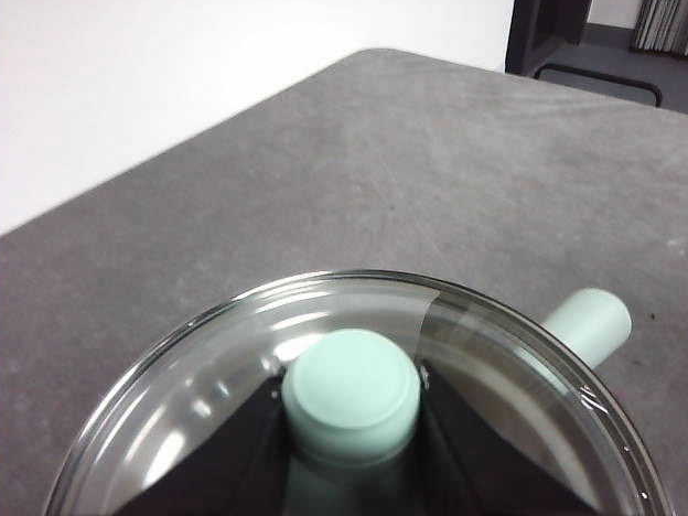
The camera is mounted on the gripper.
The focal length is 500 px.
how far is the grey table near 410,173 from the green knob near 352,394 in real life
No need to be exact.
47 cm
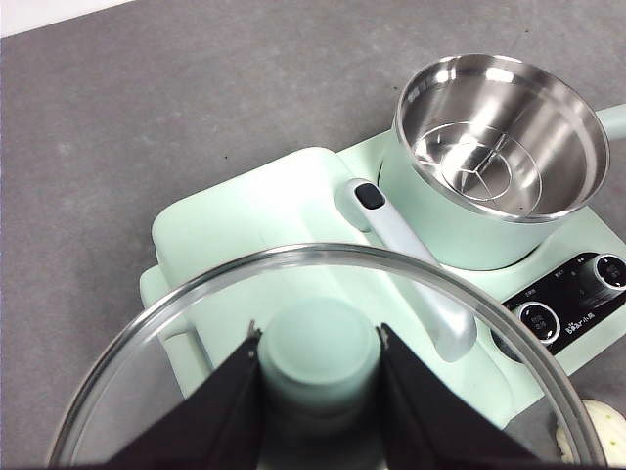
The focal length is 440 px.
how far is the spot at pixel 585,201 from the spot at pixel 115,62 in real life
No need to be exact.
51 cm
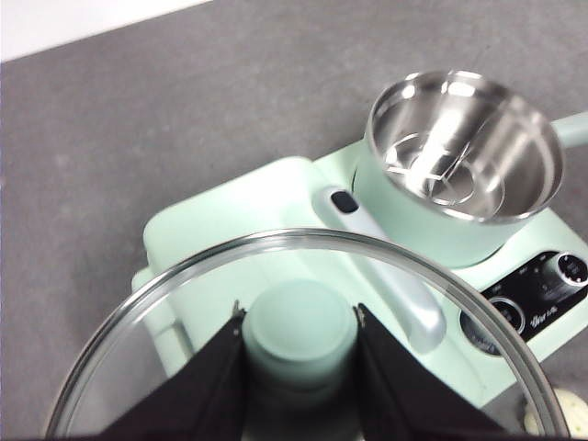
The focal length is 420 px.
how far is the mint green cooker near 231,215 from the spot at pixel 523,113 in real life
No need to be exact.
27 cm
